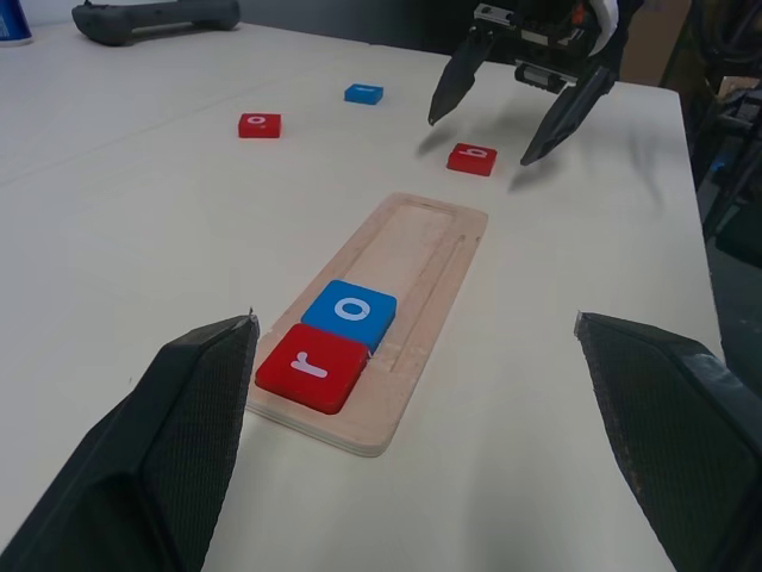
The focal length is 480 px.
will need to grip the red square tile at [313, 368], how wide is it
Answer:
That'd be about 3.3 cm.
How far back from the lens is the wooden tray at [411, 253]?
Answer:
24.1 cm, roughly.
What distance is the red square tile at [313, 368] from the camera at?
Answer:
Close to 16.5 cm.
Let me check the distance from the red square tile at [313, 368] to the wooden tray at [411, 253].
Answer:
Approximately 9.6 cm.
